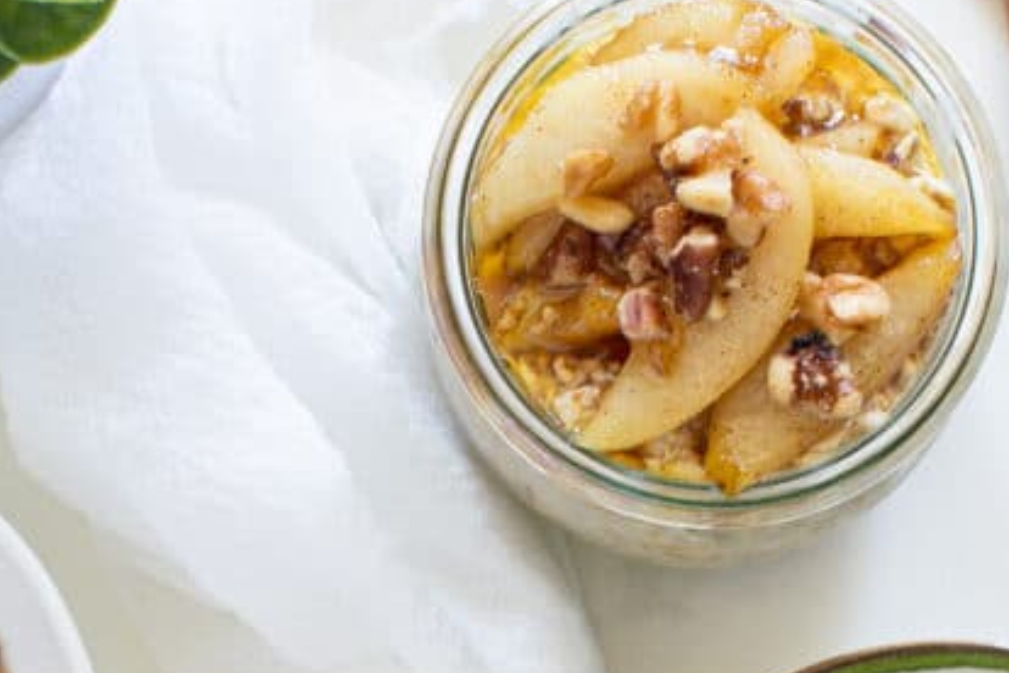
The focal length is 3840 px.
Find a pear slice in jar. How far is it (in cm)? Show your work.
Location: (737, 330)
Opposite edges: (627, 452), (803, 162)
Size in pixels = sqrt((803 - 627)^2 + (452 - 162)^2) = 339 px
Physical size ≈ 4.7 cm
Distance = focal length * physical size / size in pixels = 3840 * 4.7 / 339 = 53.2 cm
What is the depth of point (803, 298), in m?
0.536
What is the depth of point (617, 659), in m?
0.602
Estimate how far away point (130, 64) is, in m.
0.571
